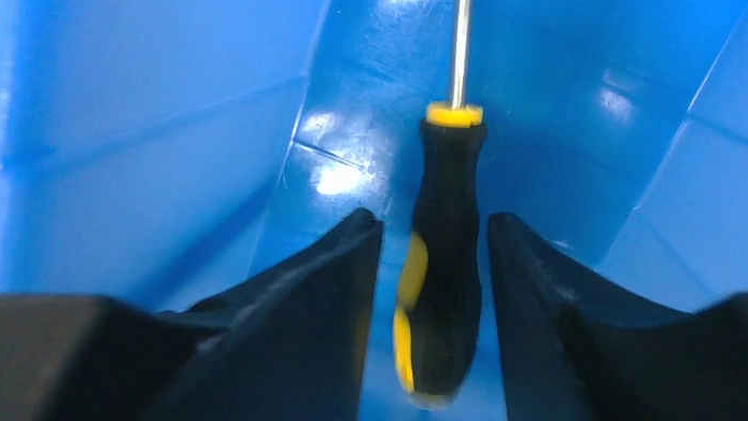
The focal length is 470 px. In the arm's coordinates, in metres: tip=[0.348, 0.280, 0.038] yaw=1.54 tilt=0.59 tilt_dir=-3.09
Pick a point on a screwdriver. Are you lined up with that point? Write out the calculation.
Screwdriver: pixel (447, 173)
Where the gripper would land: (432, 219)
Offset right in the image ~ 0.005 m
Offset up in the image ~ 0.018 m
Image right, in the arm's axes = (cos(yaw), sin(yaw)) = (cos(1.54), sin(1.54)) = (0.031, 1.000)
Image up, in the arm's axes = (-sin(yaw), cos(yaw)) = (-1.000, 0.031)
Move = offset right * image right + offset up * image up = 0.005 * (0.031, 1.000) + 0.018 * (-1.000, 0.031) = (-0.018, 0.006) m
Goal = tip + move = (0.348, 0.280) + (-0.018, 0.006) = (0.330, 0.286) m
Length of the move = sqrt((-0.018)**2 + 0.006**2) = 0.019 m
Lined up (within 0.02 m)? 0.019 < 0.02, so yes
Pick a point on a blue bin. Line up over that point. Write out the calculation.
Blue bin: pixel (151, 120)
Where the gripper would land: (432, 219)
Offset right in the image ~ -0.045 m
Offset up in the image ~ 0.044 m
Image right, in the arm's axes = (cos(yaw), sin(yaw)) = (cos(1.54), sin(1.54)) = (0.031, 1.000)
Image up, in the arm's axes = (-sin(yaw), cos(yaw)) = (-1.000, 0.031)
Move = offset right * image right + offset up * image up = -0.045 * (0.031, 1.000) + 0.044 * (-1.000, 0.031) = (-0.045, -0.044) m
Goal = tip + move = (0.348, 0.280) + (-0.045, -0.044) = (0.303, 0.236) m
Length of the move = sqrt((-0.045)**2 + (-0.044)**2) = 0.063 m
Lined up before the move (within 0.02 m)? 0.063 >= 0.02, so no
